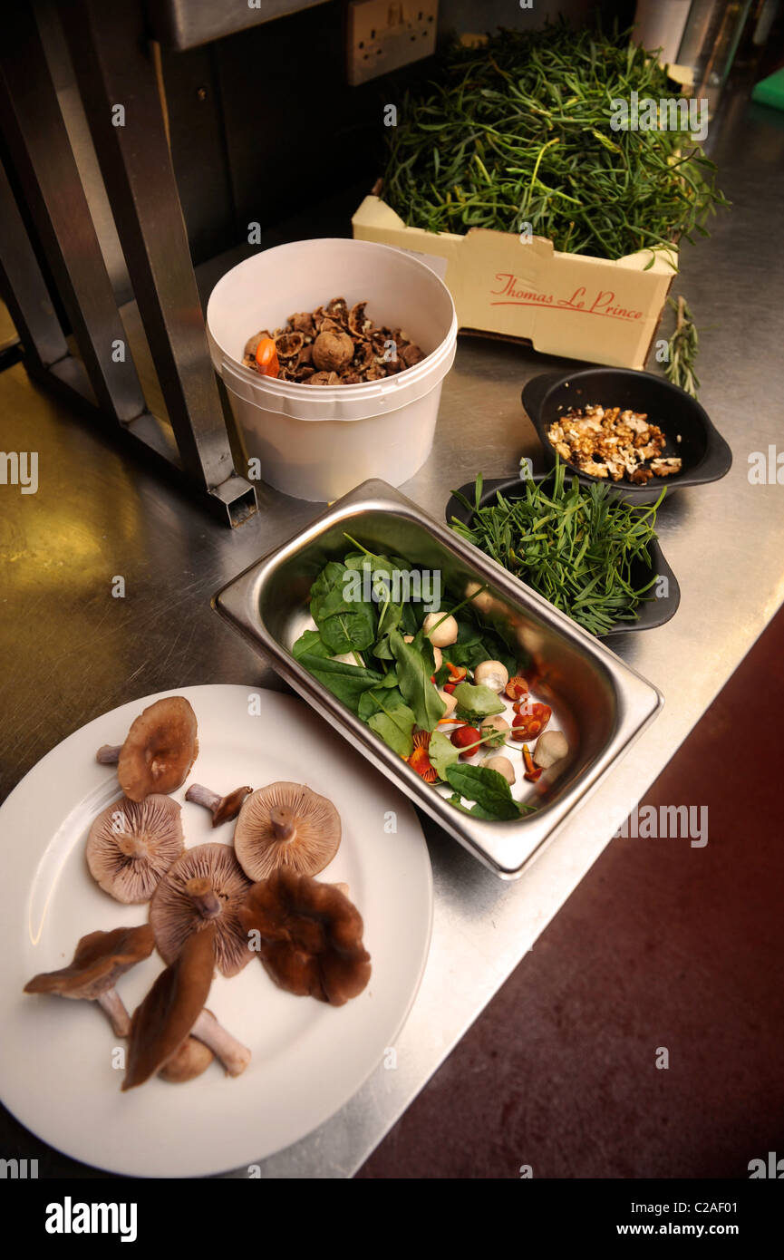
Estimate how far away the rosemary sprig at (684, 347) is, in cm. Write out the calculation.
Opposite edges: (679, 296), (682, 390)
Real span ≈ 14.5 cm
Span in pixels = sqrt((682 - 679)^2 + (390 - 296)^2) = 94 px
Focal length ≈ 770 px
Distance = focal length * real span / span in pixels = 770 * 14.5 / 94 = 118.8 cm
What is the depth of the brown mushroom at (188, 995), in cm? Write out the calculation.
Opposite edges: (212, 923), (123, 1090)
Real span ≈ 14.8 cm
Span in pixels = sqrt((212 - 123)^2 + (1090 - 923)^2) = 189 px
Distance = focal length * real span / span in pixels = 770 * 14.8 / 189 = 60.3 cm
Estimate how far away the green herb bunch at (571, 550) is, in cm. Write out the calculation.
Opposite edges: (454, 492), (635, 629)
Real span ≈ 26.0 cm
Span in pixels = sqrt((635 - 454)^2 + (629 - 492)^2) = 227 px
Distance = focal length * real span / span in pixels = 770 * 26.0 / 227 = 88.2 cm
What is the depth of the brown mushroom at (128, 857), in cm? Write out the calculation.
Opposite edges: (127, 798), (127, 905)
Real span ≈ 9.8 cm
Span in pixels = 905 - 798 = 107 px
Distance = focal length * real span / span in pixels = 770 * 9.8 / 107 = 70.5 cm
